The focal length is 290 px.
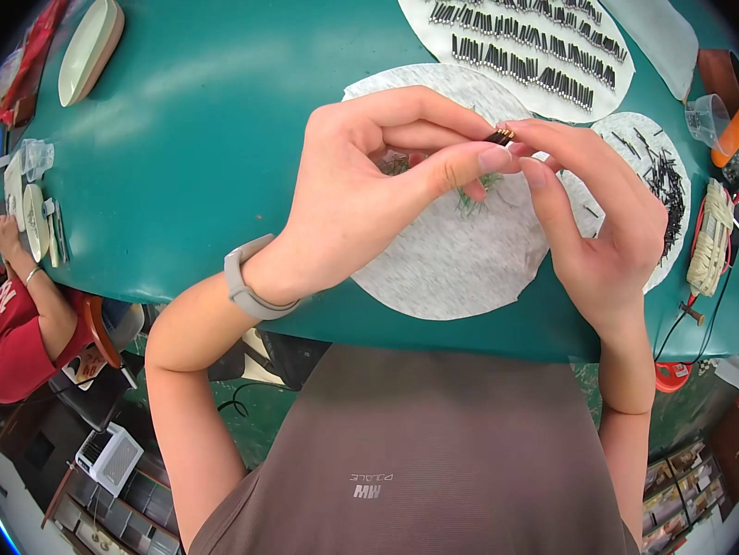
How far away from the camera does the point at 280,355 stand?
0.47m

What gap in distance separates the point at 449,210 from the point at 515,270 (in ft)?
0.24

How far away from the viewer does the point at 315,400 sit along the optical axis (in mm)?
259

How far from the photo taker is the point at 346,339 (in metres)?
0.33

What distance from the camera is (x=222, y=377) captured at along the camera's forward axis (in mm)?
524

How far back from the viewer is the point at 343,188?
0.12 m

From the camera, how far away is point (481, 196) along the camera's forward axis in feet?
0.50

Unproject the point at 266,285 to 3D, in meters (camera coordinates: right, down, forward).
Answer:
(-0.060, 0.004, 0.158)

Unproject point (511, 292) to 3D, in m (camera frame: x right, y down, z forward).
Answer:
(0.118, 0.011, 0.217)

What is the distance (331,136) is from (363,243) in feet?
0.17

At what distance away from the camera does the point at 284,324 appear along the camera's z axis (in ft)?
1.11

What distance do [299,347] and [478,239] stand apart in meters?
0.38

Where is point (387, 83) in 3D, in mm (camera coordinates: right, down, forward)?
(12, -134, 163)

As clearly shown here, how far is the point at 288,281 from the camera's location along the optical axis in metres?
0.15

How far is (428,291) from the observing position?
0.741 ft

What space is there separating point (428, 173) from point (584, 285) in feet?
0.33
